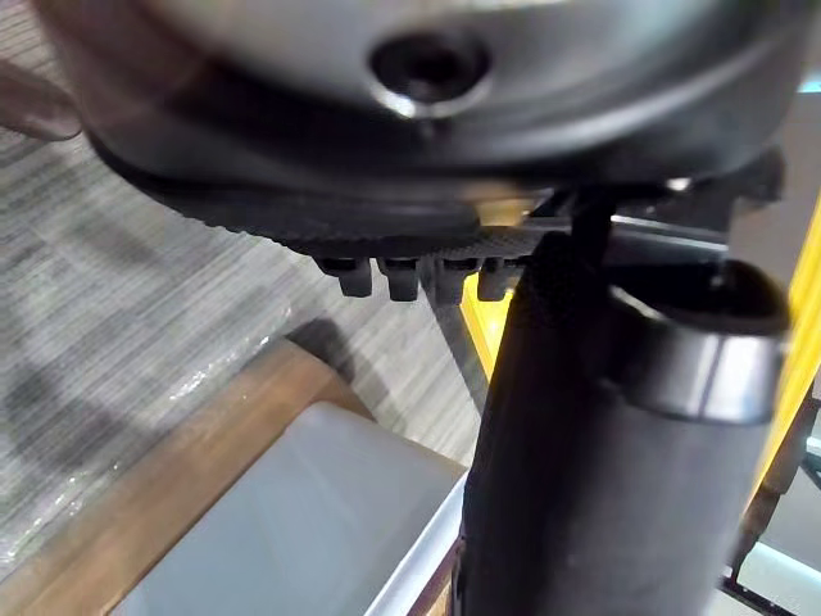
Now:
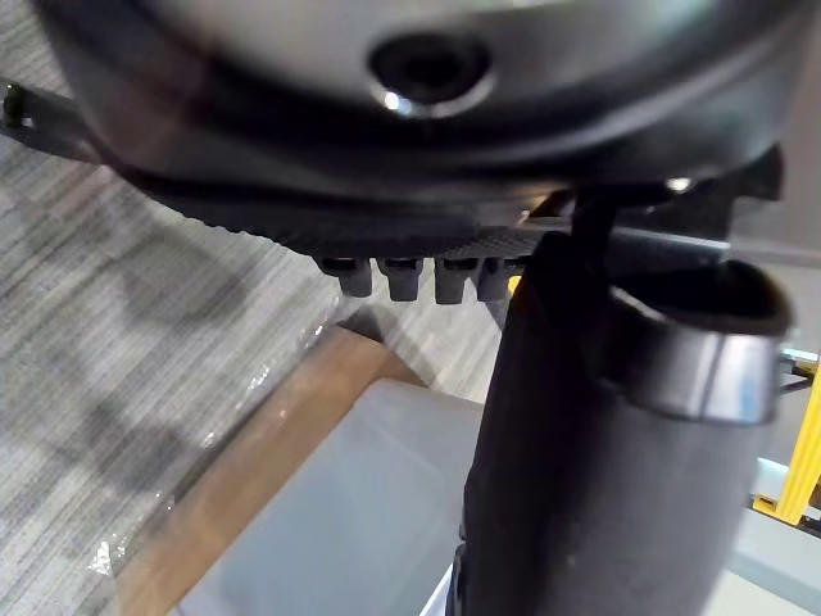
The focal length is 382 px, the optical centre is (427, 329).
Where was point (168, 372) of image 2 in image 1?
[89, 370]
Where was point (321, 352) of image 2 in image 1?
[263, 364]
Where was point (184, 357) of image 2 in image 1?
[109, 355]
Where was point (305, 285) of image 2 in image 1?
[257, 293]
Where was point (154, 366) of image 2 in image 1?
[74, 361]
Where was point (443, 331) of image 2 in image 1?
[396, 353]
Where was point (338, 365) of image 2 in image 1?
[279, 380]
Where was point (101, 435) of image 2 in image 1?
[4, 430]
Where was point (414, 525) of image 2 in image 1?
[331, 565]
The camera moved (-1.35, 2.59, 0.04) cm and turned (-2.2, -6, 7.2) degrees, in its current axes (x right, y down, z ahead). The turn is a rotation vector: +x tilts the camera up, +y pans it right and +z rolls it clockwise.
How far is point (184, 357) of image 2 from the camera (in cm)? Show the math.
Match in image 1: (109, 355)
Lens distortion: small
With the camera's turn undone = (109, 355) rotated by (2.2, 6, -7.2) degrees = (177, 373)
Shift in y = 373 - 357 = 16 px
Pixels from centre = 373 - 329 = 44 px
Depth = (focal length × move down - pixels from centre × move ahead) / shift = (382 × 2.59 - 44 × 0.04) / 16 = (989.38 - 1.76) / 16 = 987.62 / 16 = 61.7 cm
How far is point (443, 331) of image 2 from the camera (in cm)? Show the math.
Match in image 1: (396, 353)
Lens distortion: small
With the camera's turn undone = (396, 353) rotated by (2.2, 6, -7.2) degrees = (438, 339)
Shift in y = 339 - 331 = 8 px, too small to triangulate
Depth by eye ≈ 103.5 cm
